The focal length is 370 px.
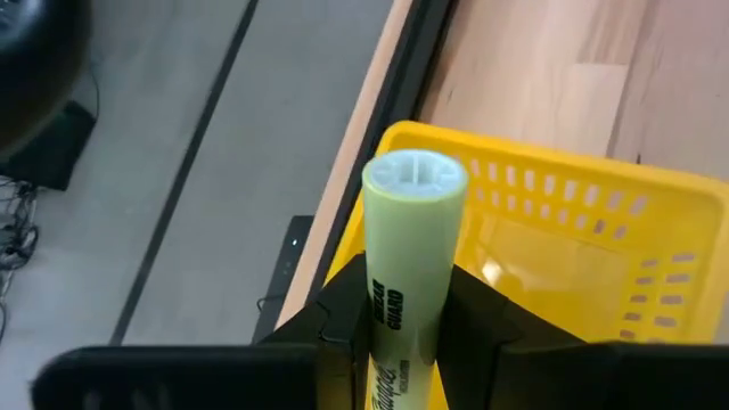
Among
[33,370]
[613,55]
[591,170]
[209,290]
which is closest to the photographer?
[591,170]

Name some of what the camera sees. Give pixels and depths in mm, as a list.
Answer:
- yellow-green marker [406,273]: 70 mm
- yellow basket [570,246]: 159 mm

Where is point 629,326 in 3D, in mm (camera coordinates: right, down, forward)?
(98, 44, 136)

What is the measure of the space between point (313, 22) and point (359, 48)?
0.313 metres

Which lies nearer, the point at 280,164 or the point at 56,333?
the point at 280,164

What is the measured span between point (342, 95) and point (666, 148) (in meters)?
1.295

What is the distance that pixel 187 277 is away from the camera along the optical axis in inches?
57.51

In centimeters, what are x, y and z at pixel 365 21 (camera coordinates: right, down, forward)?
(-0.7, -72.8, 142.6)

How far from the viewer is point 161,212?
1645mm

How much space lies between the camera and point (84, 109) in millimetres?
2128

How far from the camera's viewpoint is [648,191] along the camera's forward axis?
0.111 meters

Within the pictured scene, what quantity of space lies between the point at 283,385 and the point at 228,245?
4.845 feet

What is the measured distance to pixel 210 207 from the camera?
1.514 metres

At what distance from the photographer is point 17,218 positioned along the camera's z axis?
7.158 feet

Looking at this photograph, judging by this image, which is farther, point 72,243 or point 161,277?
point 72,243

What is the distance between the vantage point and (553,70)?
18.7 cm

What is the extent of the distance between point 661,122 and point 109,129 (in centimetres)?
248.0

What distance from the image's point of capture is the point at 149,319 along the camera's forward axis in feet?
4.882
